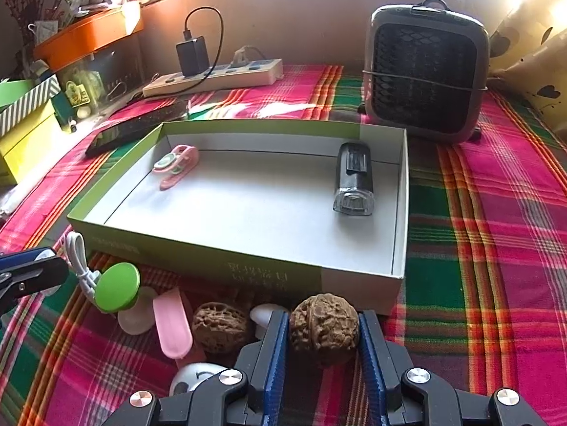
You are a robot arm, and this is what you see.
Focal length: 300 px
**How far is the walnut at x=323, y=325 from me, looking through this camera?**
roughly 0.106 meters

**How far is it from the walnut at x=323, y=325 over to the small heater at x=426, y=57?**
roughly 0.240 meters

**how wide is the walnut at x=323, y=325, more than 0.05 meters?**
no

**If I'm looking through this camera, how far away is the small heater?**
roughly 0.216 meters

